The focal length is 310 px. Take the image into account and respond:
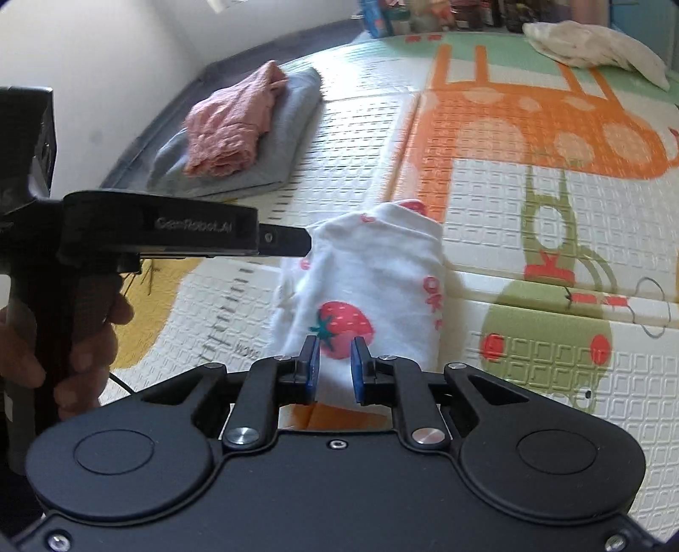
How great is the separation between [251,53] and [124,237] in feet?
6.161

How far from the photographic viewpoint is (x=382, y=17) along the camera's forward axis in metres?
0.551

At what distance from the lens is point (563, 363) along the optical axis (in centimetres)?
16.9

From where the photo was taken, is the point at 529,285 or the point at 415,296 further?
the point at 529,285

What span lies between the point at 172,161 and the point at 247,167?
149mm

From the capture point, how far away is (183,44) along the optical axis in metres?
1.448

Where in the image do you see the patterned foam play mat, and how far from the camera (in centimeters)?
[488,237], 24.2 centimeters

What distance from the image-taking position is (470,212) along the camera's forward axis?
261mm

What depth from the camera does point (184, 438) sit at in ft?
0.164

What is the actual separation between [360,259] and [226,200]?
27.3 cm

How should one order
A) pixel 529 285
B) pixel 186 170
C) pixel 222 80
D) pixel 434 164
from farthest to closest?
pixel 222 80 > pixel 186 170 > pixel 434 164 > pixel 529 285

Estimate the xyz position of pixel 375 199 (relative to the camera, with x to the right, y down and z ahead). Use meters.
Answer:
(0.038, -0.064, 0.306)

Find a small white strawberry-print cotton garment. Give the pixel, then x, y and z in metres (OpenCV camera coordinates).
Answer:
(365, 288), at (0.017, 0.014, 0.187)

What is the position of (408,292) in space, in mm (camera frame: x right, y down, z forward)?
(42, 16, 182)

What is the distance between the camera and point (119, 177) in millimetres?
1253

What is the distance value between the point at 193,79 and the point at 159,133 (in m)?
0.469

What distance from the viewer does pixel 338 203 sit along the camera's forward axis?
321mm

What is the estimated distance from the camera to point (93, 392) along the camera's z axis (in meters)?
0.112

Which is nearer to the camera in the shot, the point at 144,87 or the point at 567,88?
the point at 567,88
